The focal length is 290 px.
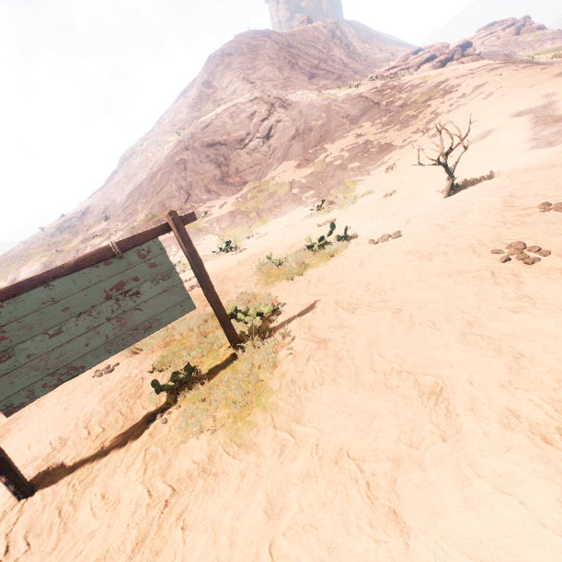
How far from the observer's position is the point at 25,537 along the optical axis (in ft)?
9.15

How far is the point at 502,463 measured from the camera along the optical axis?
186 centimetres

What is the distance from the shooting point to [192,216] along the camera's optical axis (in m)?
4.23

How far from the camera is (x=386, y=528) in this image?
1.80 m

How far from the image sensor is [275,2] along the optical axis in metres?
72.0

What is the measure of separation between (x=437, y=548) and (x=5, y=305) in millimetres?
4302

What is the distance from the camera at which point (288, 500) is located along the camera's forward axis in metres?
2.19

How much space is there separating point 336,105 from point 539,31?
180ft

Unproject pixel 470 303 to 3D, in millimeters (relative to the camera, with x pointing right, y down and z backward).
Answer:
(2226, 267, -3461)

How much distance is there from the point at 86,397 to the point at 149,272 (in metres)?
2.93

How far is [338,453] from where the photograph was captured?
7.79ft

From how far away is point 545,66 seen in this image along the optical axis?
588 inches

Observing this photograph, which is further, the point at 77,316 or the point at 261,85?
the point at 261,85

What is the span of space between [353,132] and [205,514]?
864 inches

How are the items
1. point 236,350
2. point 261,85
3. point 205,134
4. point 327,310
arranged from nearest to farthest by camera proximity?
point 236,350 < point 327,310 < point 205,134 < point 261,85

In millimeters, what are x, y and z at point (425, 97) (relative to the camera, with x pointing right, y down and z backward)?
(9025, -11464, -18224)

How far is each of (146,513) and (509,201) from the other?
307 inches

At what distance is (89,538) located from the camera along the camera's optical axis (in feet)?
8.37

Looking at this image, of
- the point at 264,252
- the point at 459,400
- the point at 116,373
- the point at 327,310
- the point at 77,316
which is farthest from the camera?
the point at 264,252

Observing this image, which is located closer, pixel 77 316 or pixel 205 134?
pixel 77 316

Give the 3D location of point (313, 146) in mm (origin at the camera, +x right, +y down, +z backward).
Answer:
(2353, -9866, -21429)

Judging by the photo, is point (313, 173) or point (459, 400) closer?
point (459, 400)

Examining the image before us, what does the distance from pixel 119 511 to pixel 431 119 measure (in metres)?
20.3
